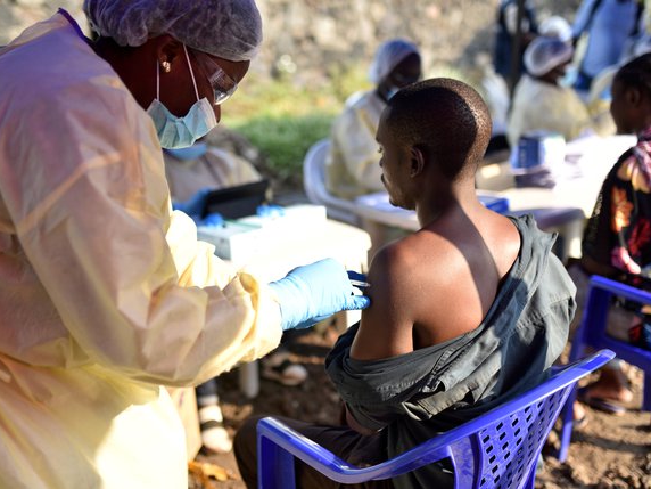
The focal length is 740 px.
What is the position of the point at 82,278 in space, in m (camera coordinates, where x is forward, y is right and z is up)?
(1.20, -0.39, -0.06)

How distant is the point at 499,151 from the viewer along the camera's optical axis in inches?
177

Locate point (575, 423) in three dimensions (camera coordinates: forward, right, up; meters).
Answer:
(3.21, 1.08, -0.77)

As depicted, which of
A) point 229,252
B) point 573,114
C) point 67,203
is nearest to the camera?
point 67,203

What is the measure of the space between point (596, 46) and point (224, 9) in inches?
288

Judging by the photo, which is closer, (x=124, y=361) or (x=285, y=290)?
(x=124, y=361)

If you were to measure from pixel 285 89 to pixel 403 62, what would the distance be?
18.0ft

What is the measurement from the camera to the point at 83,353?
1.37 m

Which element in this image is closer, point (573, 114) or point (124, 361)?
point (124, 361)

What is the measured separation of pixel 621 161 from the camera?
2734mm

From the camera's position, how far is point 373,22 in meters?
11.0

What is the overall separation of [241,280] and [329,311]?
0.27 meters

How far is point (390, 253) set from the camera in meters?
1.64

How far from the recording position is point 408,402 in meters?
1.67

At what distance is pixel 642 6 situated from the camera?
8642 millimetres

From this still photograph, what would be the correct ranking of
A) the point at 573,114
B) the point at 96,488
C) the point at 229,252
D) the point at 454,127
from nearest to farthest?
the point at 96,488 < the point at 454,127 < the point at 229,252 < the point at 573,114

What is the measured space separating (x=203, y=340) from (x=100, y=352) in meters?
0.17

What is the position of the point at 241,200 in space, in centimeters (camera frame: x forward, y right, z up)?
(285, -32, 17)

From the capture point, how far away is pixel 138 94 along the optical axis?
1.54 m

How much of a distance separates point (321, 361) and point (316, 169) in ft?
4.67

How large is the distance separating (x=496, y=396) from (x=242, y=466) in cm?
82

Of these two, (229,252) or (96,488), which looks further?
(229,252)

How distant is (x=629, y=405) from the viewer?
133 inches
